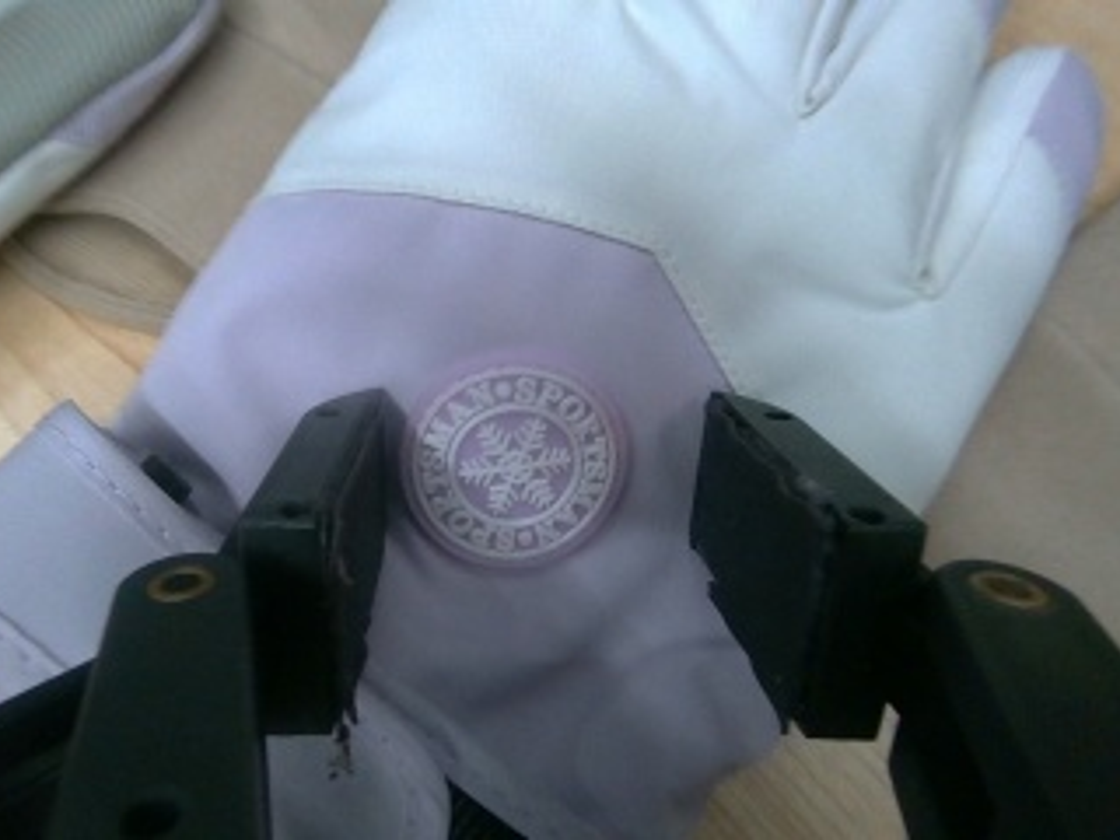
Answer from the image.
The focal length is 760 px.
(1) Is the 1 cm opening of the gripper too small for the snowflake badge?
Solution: yes
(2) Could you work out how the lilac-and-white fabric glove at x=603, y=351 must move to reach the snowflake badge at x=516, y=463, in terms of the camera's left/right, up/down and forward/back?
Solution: left by 1.1 cm, down by 1.4 cm, back by 0.2 cm
